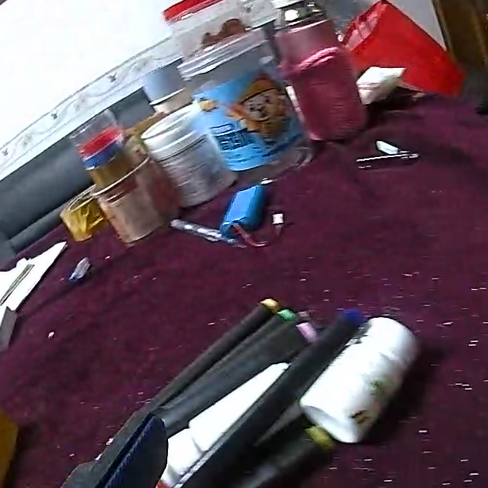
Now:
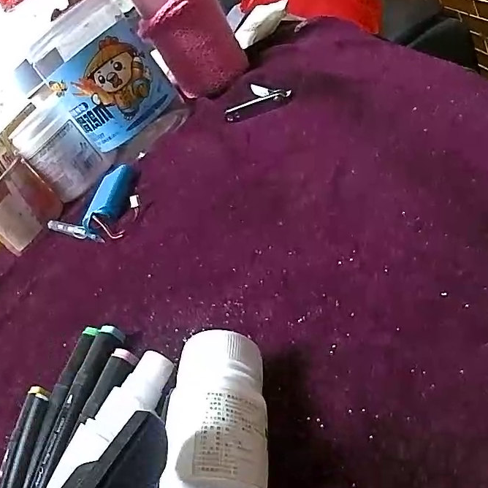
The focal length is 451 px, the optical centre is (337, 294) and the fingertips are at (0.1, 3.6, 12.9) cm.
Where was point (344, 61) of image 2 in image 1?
[466, 138]
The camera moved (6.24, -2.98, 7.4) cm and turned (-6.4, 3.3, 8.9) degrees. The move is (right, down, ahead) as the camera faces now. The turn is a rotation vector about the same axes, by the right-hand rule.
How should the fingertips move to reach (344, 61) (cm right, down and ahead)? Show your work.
Match in image 1: (466, 138)
Lens distortion: too large to triangulate
Depth by eye ≈ 29.4 cm
Right of the camera ≈ 0.5 cm
Down from the camera ≈ -16.9 cm
From the fingertips = (right, down, depth) − fingertips = (0.5, -16.9, 29.4) − (0.1, 3.6, 12.9) = (0.4, -20.5, 16.5) cm
Between the fingers? no
